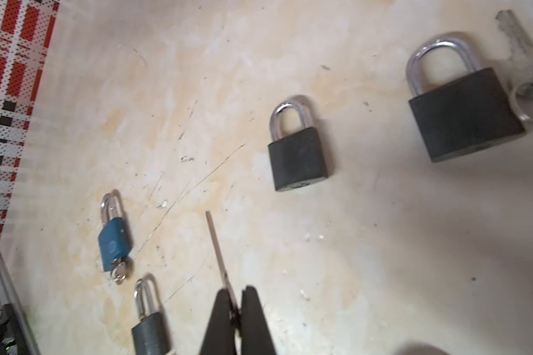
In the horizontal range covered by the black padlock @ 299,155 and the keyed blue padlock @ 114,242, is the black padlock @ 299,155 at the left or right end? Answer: right
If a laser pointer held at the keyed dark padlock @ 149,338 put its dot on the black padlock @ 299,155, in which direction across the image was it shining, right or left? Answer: right
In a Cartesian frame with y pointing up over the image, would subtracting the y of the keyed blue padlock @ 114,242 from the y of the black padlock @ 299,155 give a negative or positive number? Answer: positive
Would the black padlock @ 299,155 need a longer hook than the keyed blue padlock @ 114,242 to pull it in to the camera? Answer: no
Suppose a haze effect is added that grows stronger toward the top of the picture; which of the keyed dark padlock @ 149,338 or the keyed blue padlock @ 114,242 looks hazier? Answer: the keyed blue padlock
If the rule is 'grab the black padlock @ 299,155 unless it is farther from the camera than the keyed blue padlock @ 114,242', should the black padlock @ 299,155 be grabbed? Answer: yes
